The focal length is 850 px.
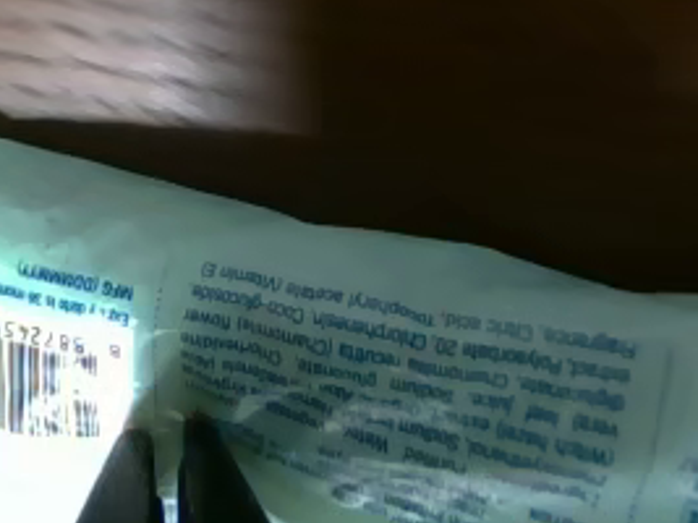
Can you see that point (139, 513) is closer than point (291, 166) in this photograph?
Yes

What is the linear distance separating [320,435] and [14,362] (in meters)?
0.037

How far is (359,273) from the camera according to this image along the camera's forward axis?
0.095 metres

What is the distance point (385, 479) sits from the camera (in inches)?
3.86

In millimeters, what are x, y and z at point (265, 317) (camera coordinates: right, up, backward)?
(-10, -6, -95)

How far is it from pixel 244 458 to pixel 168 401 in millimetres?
11

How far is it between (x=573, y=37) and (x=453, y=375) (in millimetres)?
36

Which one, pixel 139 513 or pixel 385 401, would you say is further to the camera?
pixel 385 401

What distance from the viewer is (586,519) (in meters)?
0.097

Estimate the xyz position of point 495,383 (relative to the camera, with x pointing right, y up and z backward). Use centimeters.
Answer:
(1.4, -1.2, -9.5)

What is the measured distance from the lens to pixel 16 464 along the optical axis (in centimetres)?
10.3

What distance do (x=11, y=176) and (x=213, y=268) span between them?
0.026 m

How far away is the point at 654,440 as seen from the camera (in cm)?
9.5

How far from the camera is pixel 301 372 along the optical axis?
9.6 centimetres

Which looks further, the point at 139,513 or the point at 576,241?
the point at 576,241

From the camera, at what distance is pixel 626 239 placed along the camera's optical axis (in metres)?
0.099

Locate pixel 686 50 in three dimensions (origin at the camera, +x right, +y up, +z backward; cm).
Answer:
(3.1, 2.0, -8.7)

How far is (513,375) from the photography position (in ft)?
0.312

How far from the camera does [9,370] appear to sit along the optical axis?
3.92 inches

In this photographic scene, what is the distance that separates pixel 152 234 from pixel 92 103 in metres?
0.016
